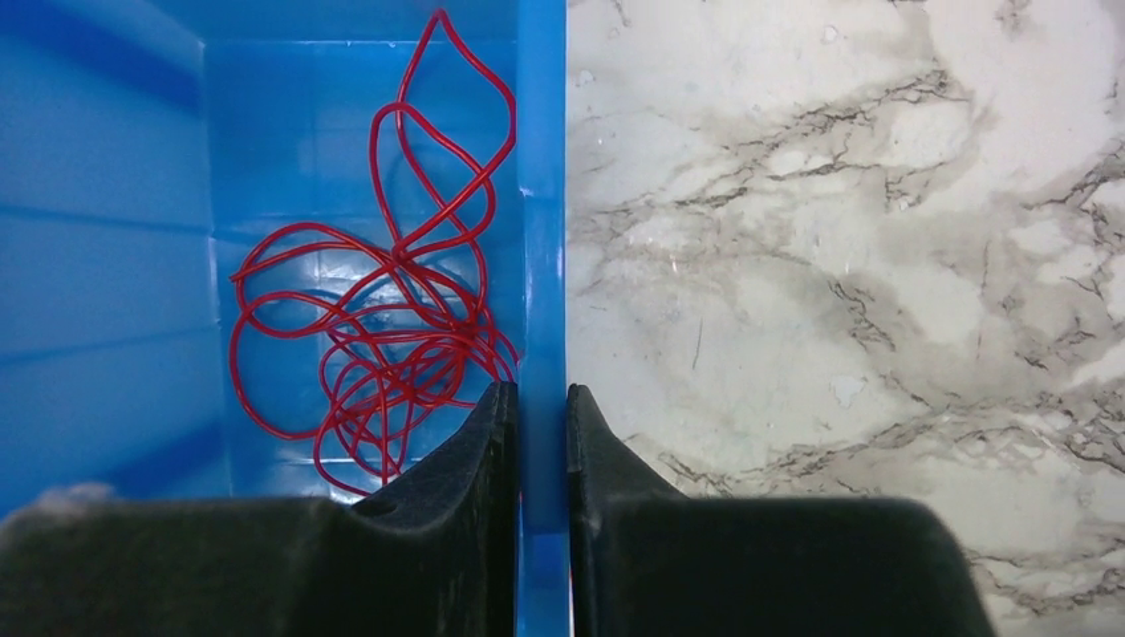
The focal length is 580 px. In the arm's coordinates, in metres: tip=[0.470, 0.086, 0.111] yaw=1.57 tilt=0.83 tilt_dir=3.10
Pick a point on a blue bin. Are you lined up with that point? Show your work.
Blue bin: pixel (189, 106)
Where the gripper would land if lowered straight down: (545, 395)
Error right in the picture ≈ -0.131 m
Error up in the picture ≈ 0.097 m
Picture right, in the arm's axes = (cos(yaw), sin(yaw)) = (cos(1.57), sin(1.57)) = (0.001, 1.000)
Picture up, in the arm's axes = (-sin(yaw), cos(yaw)) = (-1.000, 0.001)
Move = error right · picture right + error up · picture up = -0.131 · (0.001, 1.000) + 0.097 · (-1.000, 0.001) = (-0.097, -0.131) m
Target = tip + move = (0.470, 0.086) + (-0.097, -0.131) = (0.373, -0.045) m
Length of the move = √((-0.097)² + (-0.131)²) = 0.163 m
Lined up (within 0.02 m)? 0.163 ≥ 0.02, so no
